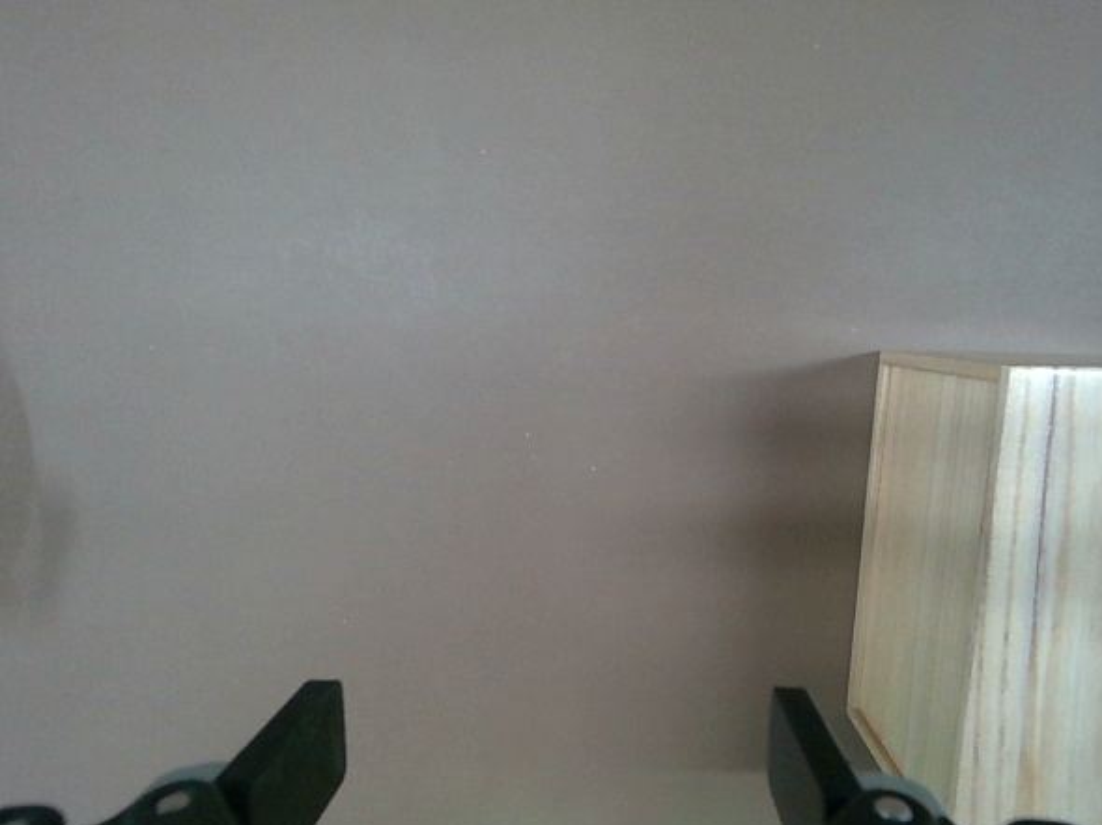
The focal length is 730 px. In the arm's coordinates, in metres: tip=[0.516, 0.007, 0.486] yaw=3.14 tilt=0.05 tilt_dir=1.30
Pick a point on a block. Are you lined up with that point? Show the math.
Block: at (1022, 657)
Spot straight below the gripper: (600, 449)
Error right in the picture: about 0.271 m
Error up in the picture: about -0.112 m
Picture right, in the arm's axes = (cos(yaw), sin(yaw)) = (cos(3.14), sin(3.14)) = (-1.000, 0.002)
Picture up, in the arm's axes = (-sin(yaw), cos(yaw)) = (-0.002, -1.000)
Move = error right * picture right + error up * picture up = 0.271 * (-1.000, 0.002) + (-0.112) * (-0.002, -1.000) = (-0.271, 0.113) m
Goal = tip + move = (0.516, 0.007) + (-0.271, 0.113) = (0.245, 0.120) m
Length of the move = sqrt((-0.271)^2 + 0.113^2) = 0.294 m
Lined up (within 0.02 m)? 0.294 >= 0.02, so no
